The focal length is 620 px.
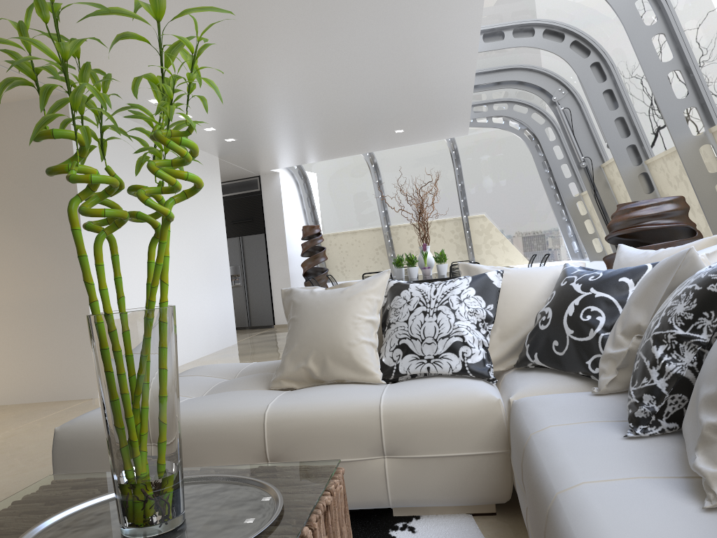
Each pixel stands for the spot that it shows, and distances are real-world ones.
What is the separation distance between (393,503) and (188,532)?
1.10 m

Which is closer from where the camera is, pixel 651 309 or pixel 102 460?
pixel 651 309

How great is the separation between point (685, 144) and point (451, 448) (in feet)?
11.3

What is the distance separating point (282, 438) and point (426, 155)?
9.50 m

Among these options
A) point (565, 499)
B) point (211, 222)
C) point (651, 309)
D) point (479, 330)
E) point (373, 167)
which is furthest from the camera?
point (373, 167)

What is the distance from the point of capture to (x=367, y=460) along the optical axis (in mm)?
2348

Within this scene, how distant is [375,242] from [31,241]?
719 centimetres

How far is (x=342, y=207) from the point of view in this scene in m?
12.3

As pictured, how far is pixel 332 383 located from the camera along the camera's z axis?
2849 mm

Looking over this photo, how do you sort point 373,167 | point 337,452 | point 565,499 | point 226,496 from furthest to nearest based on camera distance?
point 373,167 → point 337,452 → point 226,496 → point 565,499

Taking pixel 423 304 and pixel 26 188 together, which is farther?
pixel 26 188

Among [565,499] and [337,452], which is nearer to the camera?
[565,499]

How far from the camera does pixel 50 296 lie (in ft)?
19.5

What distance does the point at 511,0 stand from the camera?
5616 millimetres

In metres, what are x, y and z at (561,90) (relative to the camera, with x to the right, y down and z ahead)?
(2.48, -2.18, 7.56)

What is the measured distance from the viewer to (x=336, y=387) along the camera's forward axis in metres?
2.64

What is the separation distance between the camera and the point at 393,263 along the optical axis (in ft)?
29.7

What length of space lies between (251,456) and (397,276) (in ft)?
22.2

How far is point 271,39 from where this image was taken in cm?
505

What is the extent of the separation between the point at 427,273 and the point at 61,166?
7.51 m

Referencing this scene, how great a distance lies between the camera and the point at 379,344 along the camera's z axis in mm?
2997

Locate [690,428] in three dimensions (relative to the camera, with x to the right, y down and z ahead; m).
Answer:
(0.72, 0.34, 1.34)

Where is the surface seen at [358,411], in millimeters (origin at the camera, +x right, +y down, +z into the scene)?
(-1, 545, 2374)
